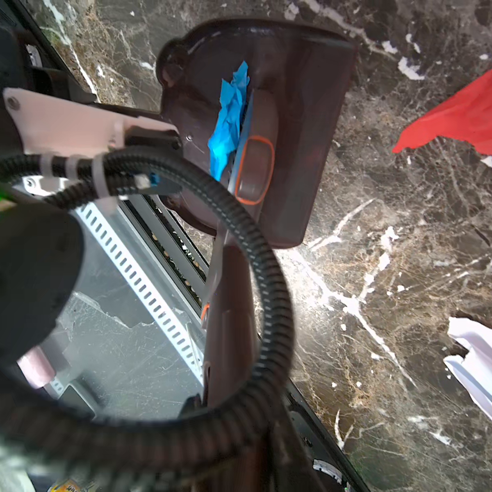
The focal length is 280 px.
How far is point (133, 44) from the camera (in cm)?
28.3
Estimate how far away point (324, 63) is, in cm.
19.8
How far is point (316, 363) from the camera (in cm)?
31.7
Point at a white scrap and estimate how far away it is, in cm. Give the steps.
Location: (478, 371)
Endpoints: (480, 323), (484, 412)
Apparent size = sqrt((484 - 480)^2 + (412 - 323)^2) = 89 px
Physical size: about 7.7 cm
Distance from the camera = focal length * physical size / apparent size = 280 * 7.7 / 89 = 24.2 cm
